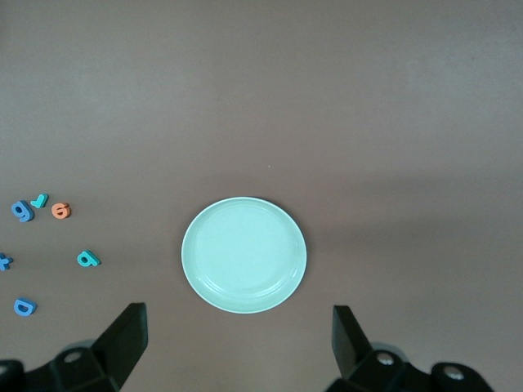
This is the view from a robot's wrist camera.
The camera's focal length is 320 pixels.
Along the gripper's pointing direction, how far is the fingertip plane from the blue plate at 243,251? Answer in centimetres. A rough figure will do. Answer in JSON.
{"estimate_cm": 35}

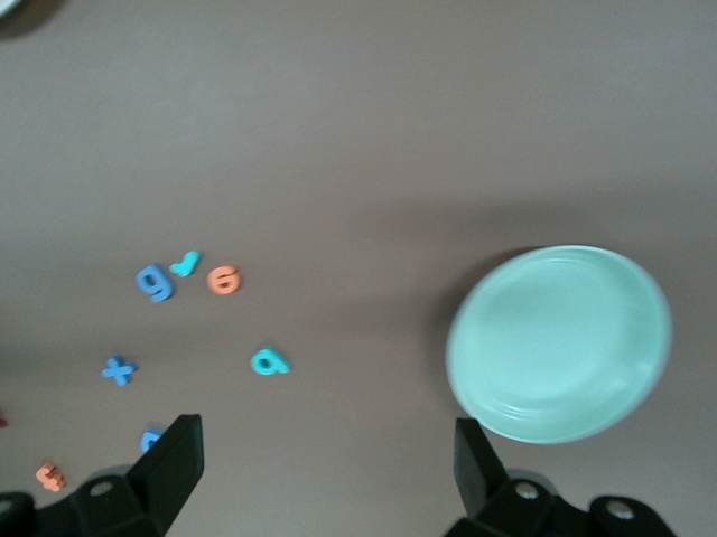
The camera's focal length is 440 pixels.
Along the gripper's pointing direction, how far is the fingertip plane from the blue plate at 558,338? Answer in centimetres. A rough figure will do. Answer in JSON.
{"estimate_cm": 24}

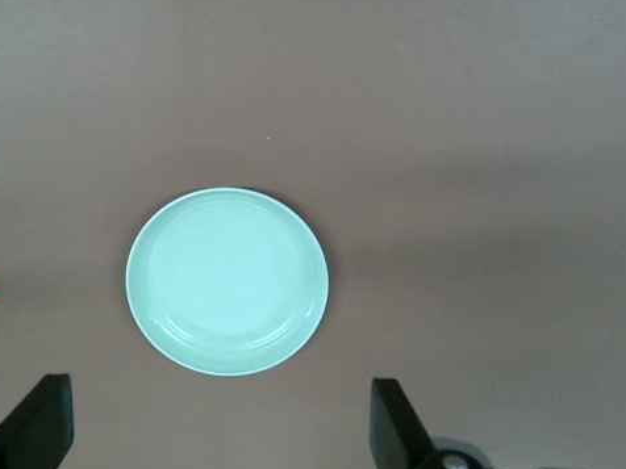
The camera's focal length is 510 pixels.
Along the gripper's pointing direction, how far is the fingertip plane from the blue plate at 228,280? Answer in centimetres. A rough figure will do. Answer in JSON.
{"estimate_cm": 35}

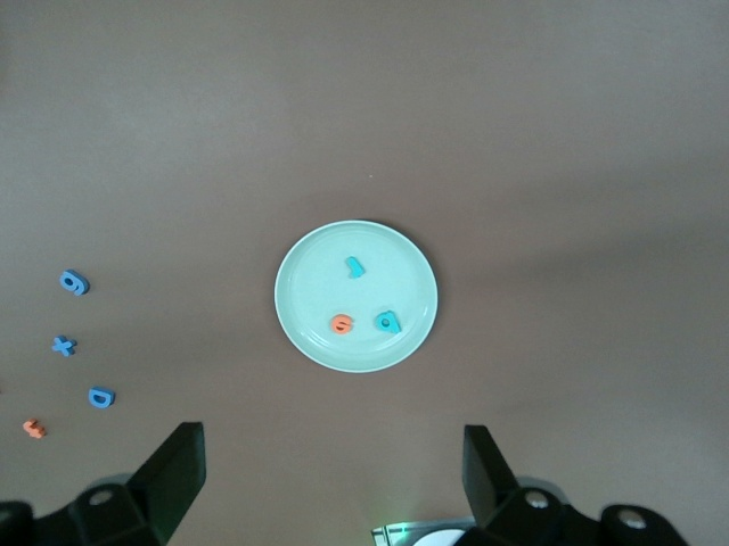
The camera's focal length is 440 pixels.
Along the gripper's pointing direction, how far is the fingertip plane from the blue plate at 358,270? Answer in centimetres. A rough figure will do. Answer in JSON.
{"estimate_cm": 39}

